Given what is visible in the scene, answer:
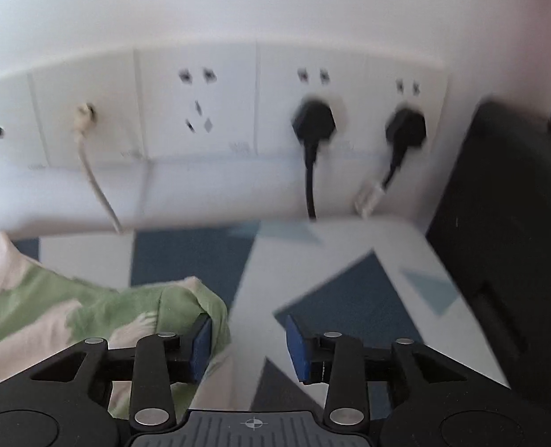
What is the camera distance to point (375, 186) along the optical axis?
13.13 inches

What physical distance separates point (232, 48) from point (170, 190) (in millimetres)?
141

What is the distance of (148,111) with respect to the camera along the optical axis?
9.73 inches

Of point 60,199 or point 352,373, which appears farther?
point 60,199

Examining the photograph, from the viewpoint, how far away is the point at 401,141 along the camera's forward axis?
0.965ft

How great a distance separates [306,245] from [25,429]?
23.0 cm

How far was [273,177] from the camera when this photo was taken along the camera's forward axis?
1.040ft

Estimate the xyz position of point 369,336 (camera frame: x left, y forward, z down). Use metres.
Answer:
(-0.060, 0.194, 0.071)

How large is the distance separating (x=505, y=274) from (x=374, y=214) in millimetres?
139

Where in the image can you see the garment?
(44, 322)

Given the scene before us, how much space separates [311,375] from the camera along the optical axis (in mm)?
84

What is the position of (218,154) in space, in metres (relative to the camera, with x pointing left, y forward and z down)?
(0.051, 0.290, -0.063)

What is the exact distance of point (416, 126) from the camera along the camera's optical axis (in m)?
0.29

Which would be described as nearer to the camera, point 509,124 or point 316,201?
point 509,124

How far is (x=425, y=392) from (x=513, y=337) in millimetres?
221

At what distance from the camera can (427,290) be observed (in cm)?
22.8

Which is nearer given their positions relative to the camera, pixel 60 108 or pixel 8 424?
pixel 8 424

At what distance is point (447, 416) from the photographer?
0.05 meters
